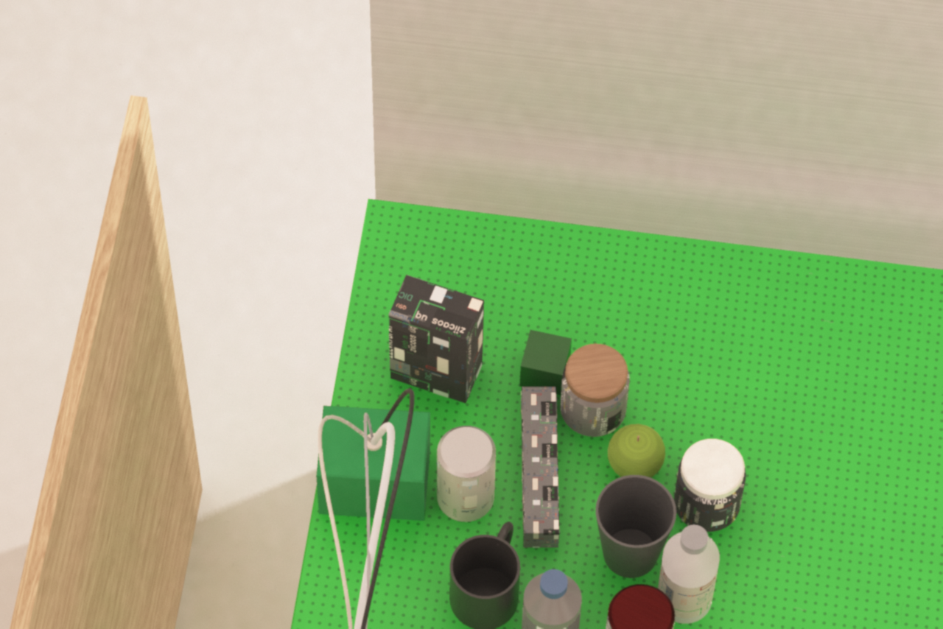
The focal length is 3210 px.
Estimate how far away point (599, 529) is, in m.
3.598
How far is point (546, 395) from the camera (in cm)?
373.7
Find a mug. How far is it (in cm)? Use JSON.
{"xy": [485, 580], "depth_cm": 366.1}
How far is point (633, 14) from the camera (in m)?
3.688
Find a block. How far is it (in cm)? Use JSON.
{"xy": [544, 360], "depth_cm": 374.8}
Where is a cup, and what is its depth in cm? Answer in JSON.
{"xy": [634, 524], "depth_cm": 368.5}
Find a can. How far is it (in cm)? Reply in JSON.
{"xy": [465, 473], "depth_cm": 359.6}
